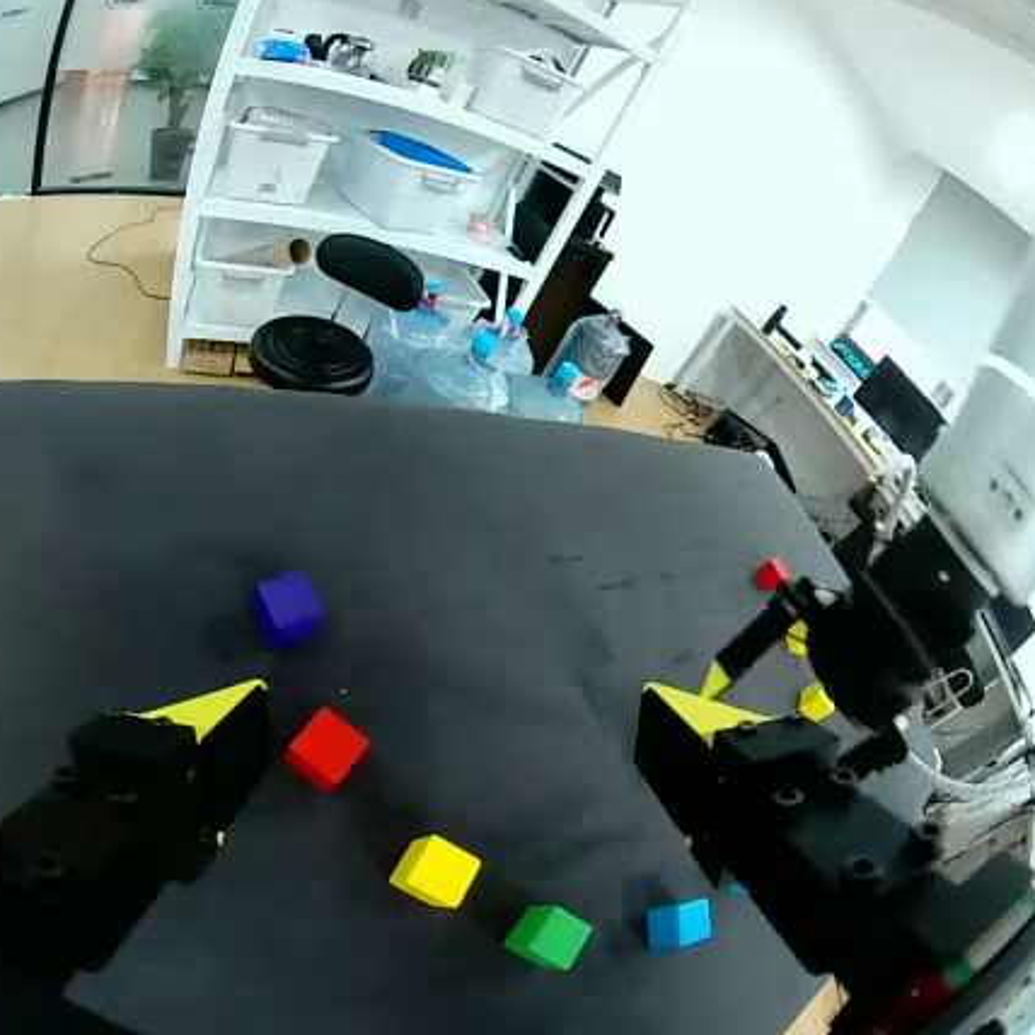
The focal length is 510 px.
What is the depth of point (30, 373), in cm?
112.9
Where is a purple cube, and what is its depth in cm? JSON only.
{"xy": [291, 613], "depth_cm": 26.3}
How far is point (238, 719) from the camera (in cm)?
9.0
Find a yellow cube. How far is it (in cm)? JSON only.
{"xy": [436, 869], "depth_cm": 19.8}
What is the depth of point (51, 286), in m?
1.388
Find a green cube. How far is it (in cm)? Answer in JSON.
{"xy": [550, 934], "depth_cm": 18.8}
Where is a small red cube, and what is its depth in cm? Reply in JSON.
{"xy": [327, 746], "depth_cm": 22.2}
